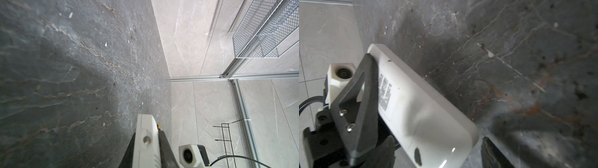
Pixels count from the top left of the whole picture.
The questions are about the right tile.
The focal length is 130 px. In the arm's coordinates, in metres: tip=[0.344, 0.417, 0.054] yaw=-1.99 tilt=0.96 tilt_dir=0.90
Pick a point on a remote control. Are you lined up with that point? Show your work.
Remote control: pixel (420, 112)
Where the gripper would land if lowered vertically: (436, 142)
Offset right in the image ≈ -0.013 m
Offset up in the image ≈ 0.018 m
Image right, in the arm's axes = (cos(yaw), sin(yaw)) = (cos(-1.99), sin(-1.99)) = (-0.407, -0.913)
Image up, in the arm's axes = (-sin(yaw), cos(yaw)) = (0.913, -0.407)
Move = offset right * image right + offset up * image up = -0.013 * (-0.407, -0.913) + 0.018 * (0.913, -0.407) = (0.022, 0.005) m
Target = tip + move = (0.344, 0.417) + (0.022, 0.005) = (0.366, 0.422) m
Distance to move = sqrt(0.022^2 + 0.005^2) = 0.023 m
Lined up (within 0.02 m)? 0.023 >= 0.02, so no
